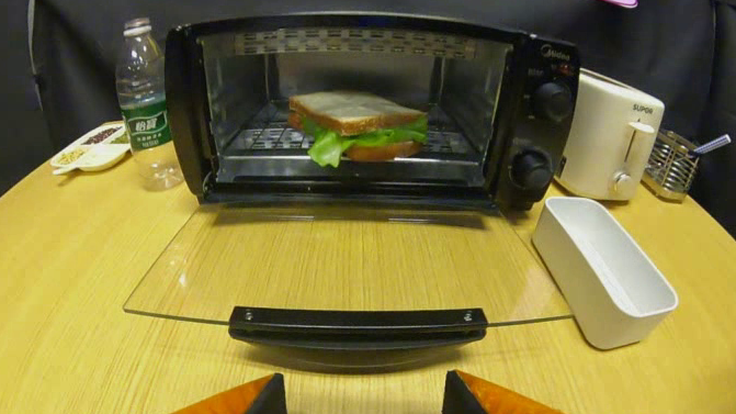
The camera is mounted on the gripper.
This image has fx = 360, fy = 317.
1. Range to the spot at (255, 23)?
21.1 cm
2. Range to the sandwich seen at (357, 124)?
27.9 cm
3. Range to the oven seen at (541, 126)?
26.1 cm
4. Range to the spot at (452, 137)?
35.4 cm
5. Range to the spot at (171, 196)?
33.5 cm
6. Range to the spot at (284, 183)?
30.0 cm
